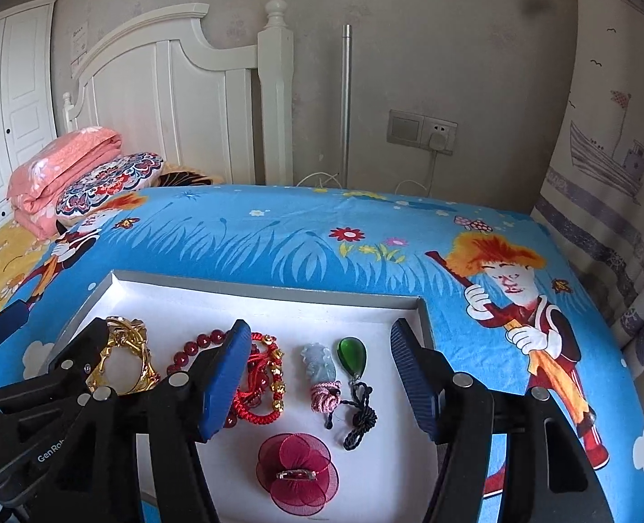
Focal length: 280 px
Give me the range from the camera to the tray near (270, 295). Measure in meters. 0.219 m
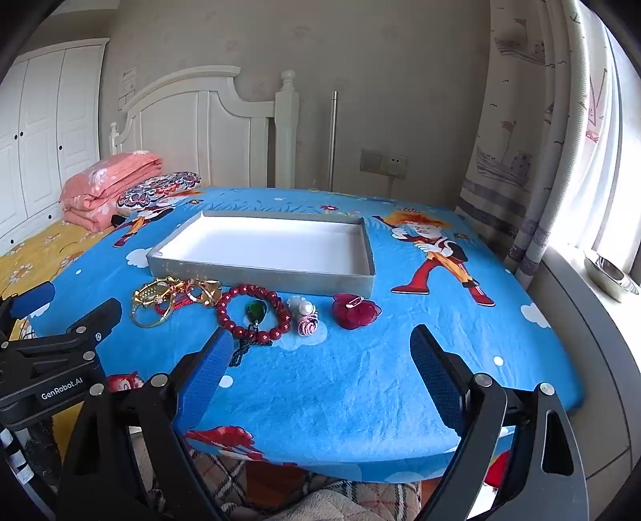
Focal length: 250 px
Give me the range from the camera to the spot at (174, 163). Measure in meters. 1.101 m
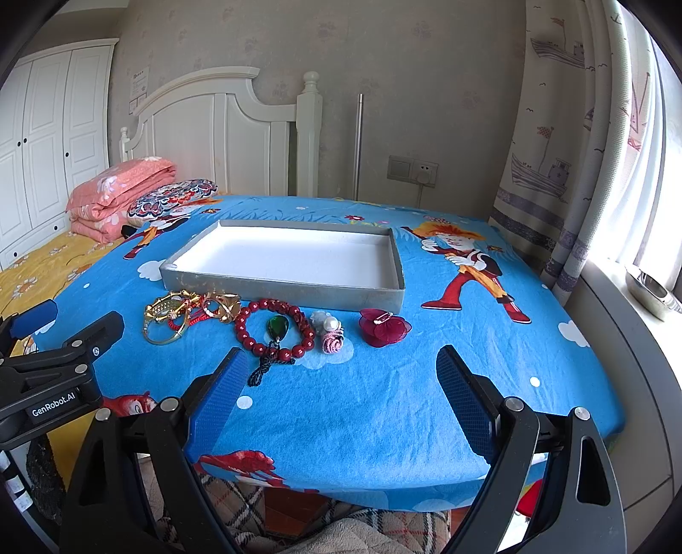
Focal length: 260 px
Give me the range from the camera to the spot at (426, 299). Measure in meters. 0.306 m
